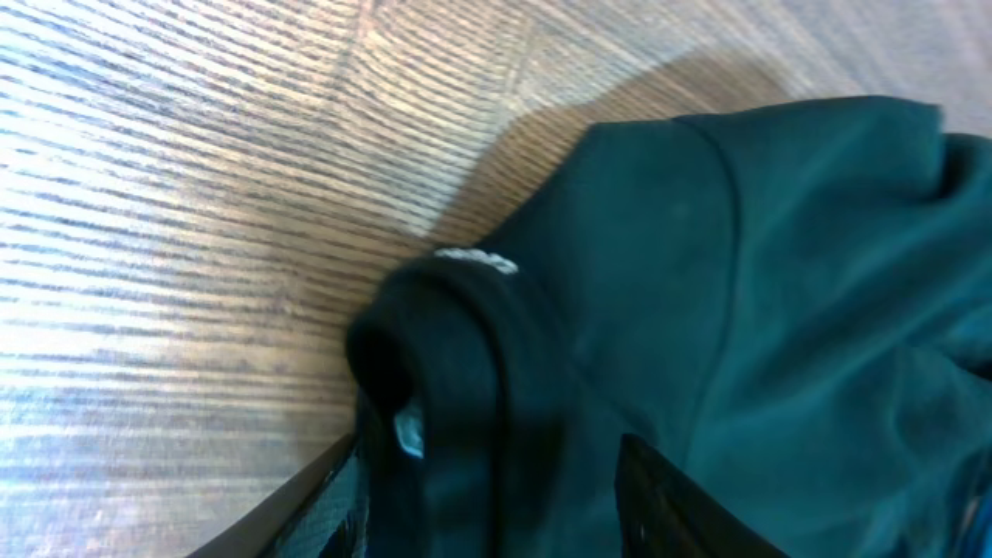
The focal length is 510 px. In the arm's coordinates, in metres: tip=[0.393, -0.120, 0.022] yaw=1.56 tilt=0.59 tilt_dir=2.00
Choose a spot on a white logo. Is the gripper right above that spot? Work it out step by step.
White logo: at (470, 254)
Where the gripper would land: (461, 429)
Offset right in the picture: about 0.010 m
Offset up in the picture: about 0.034 m
Picture right, in the arm's axes = (cos(yaw), sin(yaw)) = (cos(1.56), sin(1.56)) = (0.011, 1.000)
Picture up, in the arm's axes = (-sin(yaw), cos(yaw)) = (-1.000, 0.011)
Move = offset right * picture right + offset up * picture up = 0.010 * (0.011, 1.000) + 0.034 * (-1.000, 0.011) = (-0.034, 0.010) m
Goal = tip + move = (0.393, -0.120) + (-0.034, 0.010) = (0.359, -0.110) m
Distance to move = sqrt((-0.034)^2 + 0.010^2) = 0.035 m
Lined up (within 0.02 m)? 0.035 >= 0.02, so no
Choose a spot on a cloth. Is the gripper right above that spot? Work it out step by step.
Cloth: at (721, 301)
Where the gripper would land: (461, 429)
Offset right in the picture: about 0.077 m
Offset up in the picture: about 0.020 m
Picture right, in the arm's axes = (cos(yaw), sin(yaw)) = (cos(1.56), sin(1.56)) = (0.011, 1.000)
Picture up, in the arm's axes = (-sin(yaw), cos(yaw)) = (-1.000, 0.011)
Move = offset right * picture right + offset up * picture up = 0.077 * (0.011, 1.000) + 0.020 * (-1.000, 0.011) = (-0.019, 0.077) m
Goal = tip + move = (0.393, -0.120) + (-0.019, 0.077) = (0.374, -0.043) m
Distance to move = sqrt((-0.019)^2 + 0.077^2) = 0.079 m
Lined up (within 0.02 m)? 0.079 >= 0.02, so no
